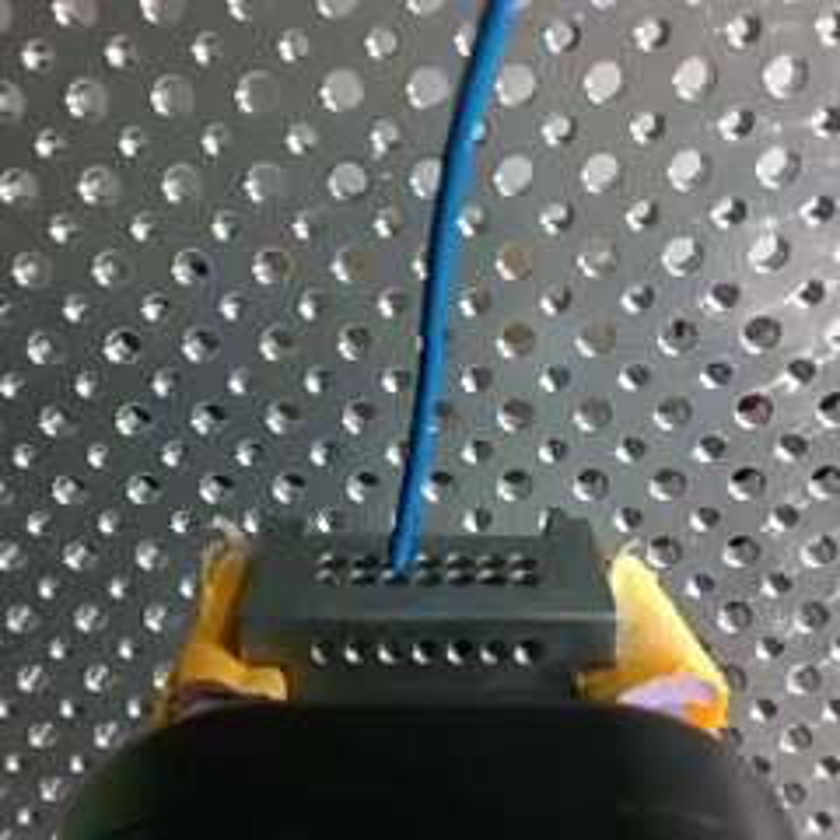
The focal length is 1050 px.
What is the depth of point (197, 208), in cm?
25.6
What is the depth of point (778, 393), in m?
0.266
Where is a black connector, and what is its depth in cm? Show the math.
Position in the image: (428, 652)
Endpoints: (239, 610), (614, 610)
Apparent size = 614 − 239 = 375 px
Actual size ≈ 4.4 cm
Distance from the camera = focal length × actual size ÷ apparent size = 1050 × 4.4 ÷ 375 = 12.3 cm
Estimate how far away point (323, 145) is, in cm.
24.9
